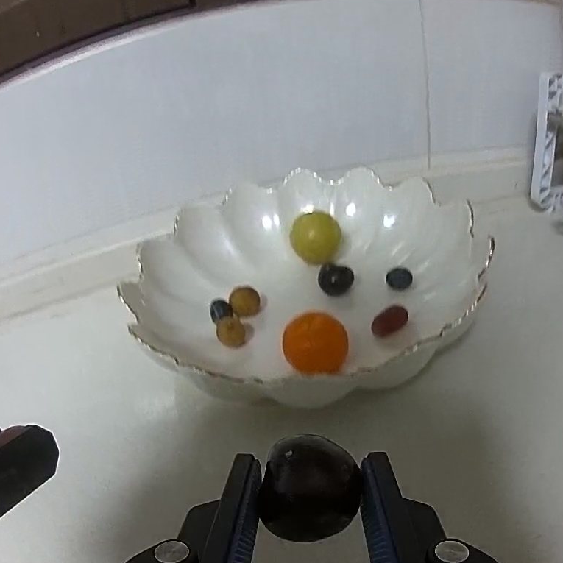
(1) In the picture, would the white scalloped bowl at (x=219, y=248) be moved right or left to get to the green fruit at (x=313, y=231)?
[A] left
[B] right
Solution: B
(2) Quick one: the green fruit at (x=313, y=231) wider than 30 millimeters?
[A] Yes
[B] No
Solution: A
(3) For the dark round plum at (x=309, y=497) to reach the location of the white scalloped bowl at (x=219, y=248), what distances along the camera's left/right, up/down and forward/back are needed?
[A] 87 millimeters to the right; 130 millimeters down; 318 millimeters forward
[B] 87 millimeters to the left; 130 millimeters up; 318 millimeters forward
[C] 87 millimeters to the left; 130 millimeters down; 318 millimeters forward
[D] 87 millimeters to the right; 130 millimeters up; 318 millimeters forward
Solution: B
